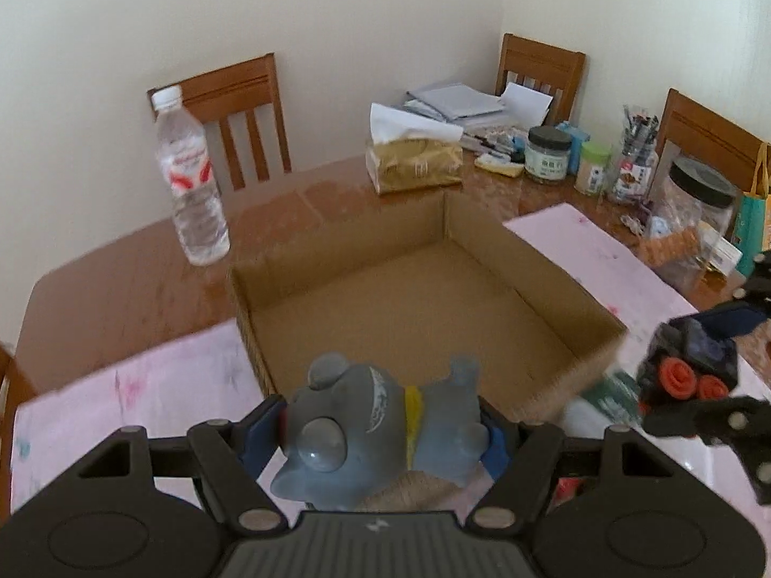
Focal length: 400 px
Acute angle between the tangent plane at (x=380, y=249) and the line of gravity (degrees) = 4
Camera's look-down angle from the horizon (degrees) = 42
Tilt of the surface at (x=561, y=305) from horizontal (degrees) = 90
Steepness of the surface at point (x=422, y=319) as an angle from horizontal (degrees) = 2
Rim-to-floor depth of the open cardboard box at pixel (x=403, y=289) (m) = 0.061
